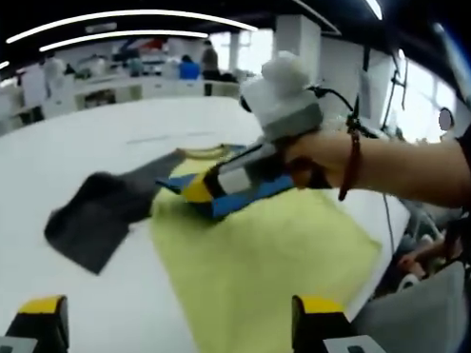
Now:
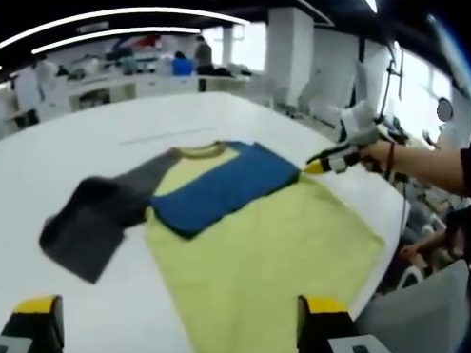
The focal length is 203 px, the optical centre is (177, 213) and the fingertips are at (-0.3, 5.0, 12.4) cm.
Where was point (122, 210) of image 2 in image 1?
[127, 206]
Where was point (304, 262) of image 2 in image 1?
[302, 262]
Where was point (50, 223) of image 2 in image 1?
[56, 215]
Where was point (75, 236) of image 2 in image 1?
[81, 229]
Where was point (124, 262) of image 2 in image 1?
[128, 255]
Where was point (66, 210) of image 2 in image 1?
[72, 204]
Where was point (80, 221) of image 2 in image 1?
[85, 215]
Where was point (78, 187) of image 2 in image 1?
[85, 182]
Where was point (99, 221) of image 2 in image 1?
[104, 216]
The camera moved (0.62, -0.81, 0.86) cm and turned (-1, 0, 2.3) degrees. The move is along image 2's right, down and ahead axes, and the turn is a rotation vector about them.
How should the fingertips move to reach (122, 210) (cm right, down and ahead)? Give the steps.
In image 1: (127, 206)
Lens distortion: small
With the camera's turn undone = (127, 206) rotated by (1, 0, -2.3) degrees = (127, 204)
Parallax in y = 204 - 210 = -6 px, too small to triangulate
Estimated depth ≈ 29.0 cm
Right of the camera ≈ -8.2 cm
Down from the camera ≈ -0.4 cm
Offset = (right, down, depth) - fingertips = (-8.2, -0.4, 29.0) - (-0.3, 5.0, 12.4) = (-7.9, -5.4, 16.6) cm
If I closed now, would that point be between the fingertips? no
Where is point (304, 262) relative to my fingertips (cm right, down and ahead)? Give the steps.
In image 1: (302, 262)
Lens distortion: too large to triangulate
Estimated depth ≈ 22.4 cm
Right of the camera ≈ 16.8 cm
Down from the camera ≈ 6.5 cm
Offset = (right, down, depth) - fingertips = (16.8, 6.5, 22.4) - (-0.3, 5.0, 12.4) = (17.1, 1.5, 10.0) cm
If I closed now, would that point be between the fingertips? no
